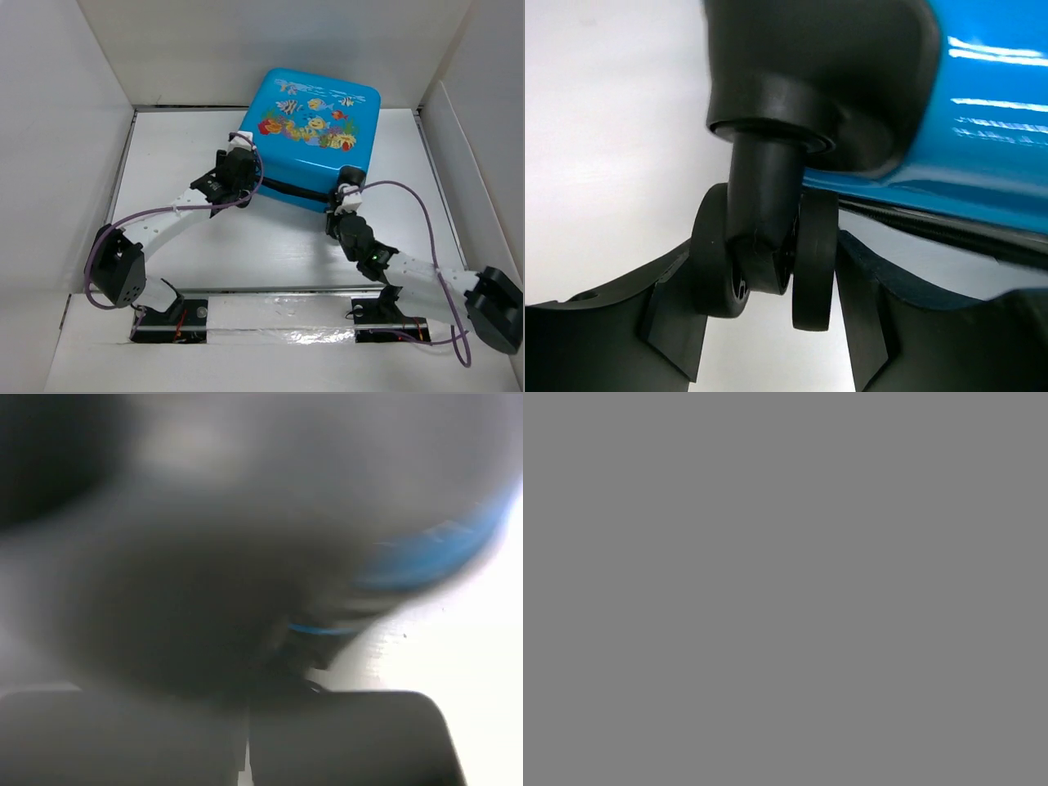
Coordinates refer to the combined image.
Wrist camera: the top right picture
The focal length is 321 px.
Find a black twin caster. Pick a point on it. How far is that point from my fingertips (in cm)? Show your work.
Where the fingertips would meet: at (775, 235), depth ≈ 14.9 cm
Black twin caster: at (815, 261), depth ≈ 10.9 cm
Ahead = object depth - fingertip depth = 10.9 - 14.9 = -4.0 cm
Right of the fingertips ≈ 1.5 cm
Down from the fingertips ≈ 0.5 cm
Distance = sqrt(ahead^2 + right^2 + down^2) = sqrt((-4.0)^2 + 1.5^2 + 0.5^2) = 4.3 cm
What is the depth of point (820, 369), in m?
0.28
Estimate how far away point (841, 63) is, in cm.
8.3
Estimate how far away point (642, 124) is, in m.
0.32
